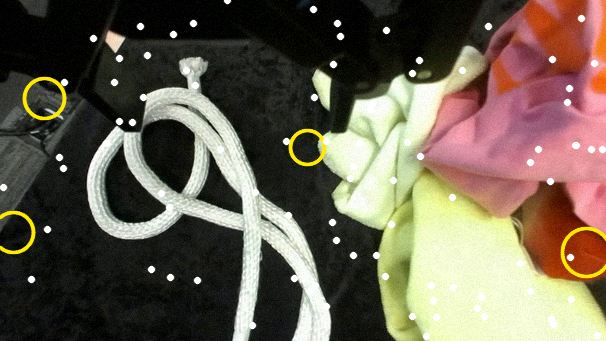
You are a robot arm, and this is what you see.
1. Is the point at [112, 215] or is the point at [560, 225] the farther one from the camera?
The point at [112, 215].
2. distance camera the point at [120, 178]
About 307 mm.
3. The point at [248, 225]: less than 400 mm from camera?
Yes.
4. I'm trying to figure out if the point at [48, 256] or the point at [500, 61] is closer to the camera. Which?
The point at [500, 61].
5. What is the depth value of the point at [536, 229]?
About 244 mm.
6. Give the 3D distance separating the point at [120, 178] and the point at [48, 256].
About 84 mm.
